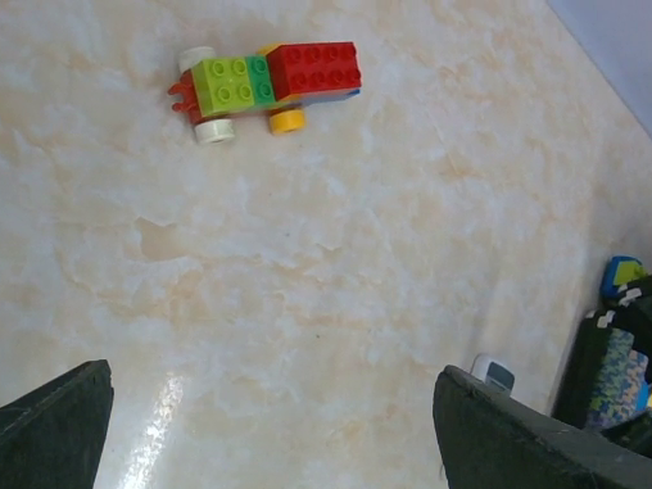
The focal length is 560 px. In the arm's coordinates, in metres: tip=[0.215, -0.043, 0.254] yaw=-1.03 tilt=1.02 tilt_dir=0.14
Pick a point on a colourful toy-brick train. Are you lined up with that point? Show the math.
Colourful toy-brick train: at (297, 76)
Where the gripper would land if lowered straight down: (63, 347)
Gap right in the picture ≈ 0.126 m
Gap up in the picture ≈ 0.176 m
Picture right, in the arm's axes = (cos(yaw), sin(yaw)) = (cos(-1.03), sin(-1.03)) = (0.515, -0.857)
Picture up, in the arm's axes = (-sin(yaw), cos(yaw)) = (0.857, 0.515)
Move = gap right × picture right + gap up × picture up = 0.126 × (0.515, -0.857) + 0.176 × (0.857, 0.515) = (0.216, -0.017) m
New position = tip + move = (0.215, -0.043) + (0.216, -0.017) = (0.431, -0.060) m
Distance to move = √(0.216² + (-0.017)²) = 0.217 m
Lined up (within 0.02 m)? 0.217 ≥ 0.02, so no
